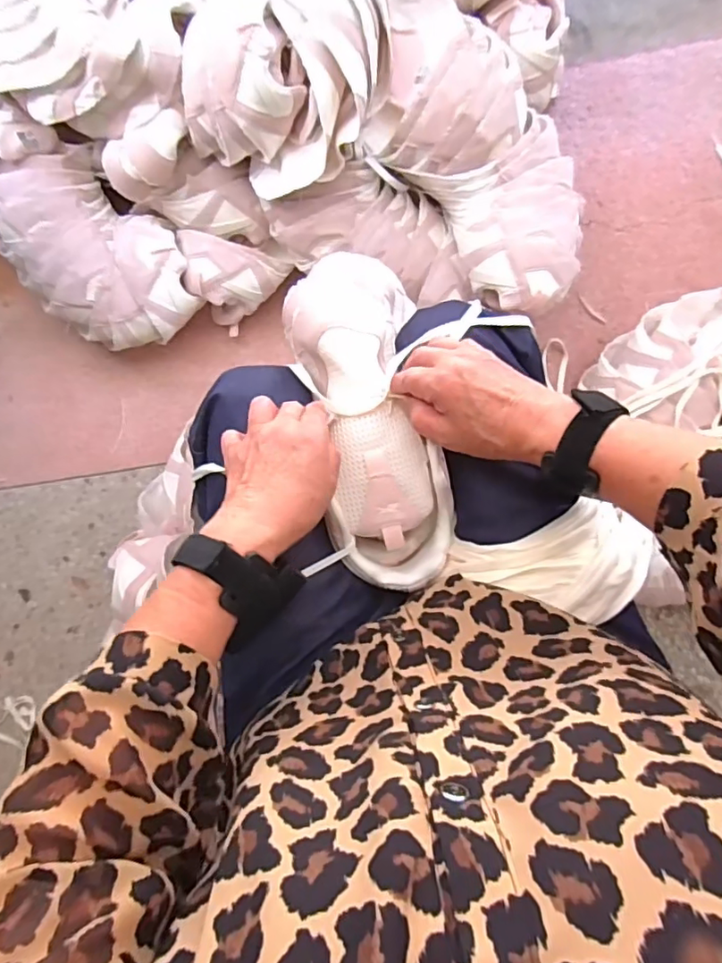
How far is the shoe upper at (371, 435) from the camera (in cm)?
47.7
